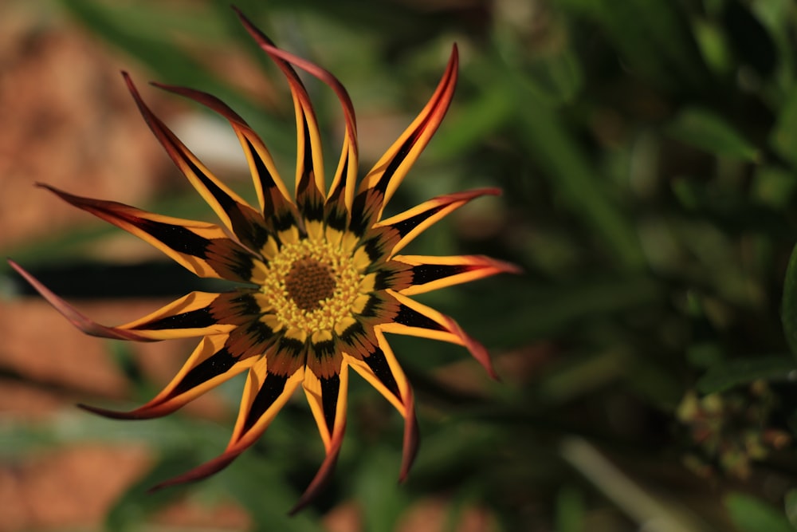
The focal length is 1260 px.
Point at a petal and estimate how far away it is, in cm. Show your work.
Pixel: (174, 238)
Endpoints: (40, 183), (250, 268)
Apparent span = √((250 - 40)² + (268 - 183)²) = 227 px
Actual span ≈ 3.3 cm
Depth = focal length · actual span / apparent span = 1260 · 3.3 / 227 = 18.3 cm
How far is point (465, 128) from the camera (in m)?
0.285
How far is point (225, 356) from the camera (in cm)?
18.0
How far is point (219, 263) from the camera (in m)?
0.190
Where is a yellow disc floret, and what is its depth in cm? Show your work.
Pixel: (312, 285)
Endpoints: (265, 298), (371, 276)
Apparent span = √((371 - 265)² + (298 - 276)²) = 108 px
Actual span ≈ 1.7 cm
Depth = focal length · actual span / apparent span = 1260 · 1.7 / 108 = 19.8 cm
